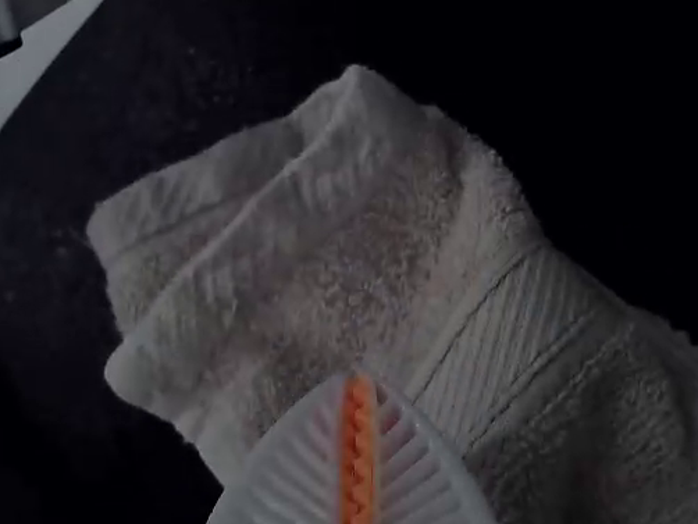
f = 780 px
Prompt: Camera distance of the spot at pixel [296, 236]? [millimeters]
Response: 197mm.

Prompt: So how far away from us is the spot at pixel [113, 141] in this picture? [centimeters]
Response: 32.7cm.

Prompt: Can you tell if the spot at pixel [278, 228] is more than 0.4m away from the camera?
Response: No.

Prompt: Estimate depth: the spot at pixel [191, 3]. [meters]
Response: 0.335m.

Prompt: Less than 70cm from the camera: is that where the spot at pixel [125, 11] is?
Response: Yes.

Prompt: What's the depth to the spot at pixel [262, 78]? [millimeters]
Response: 285mm.

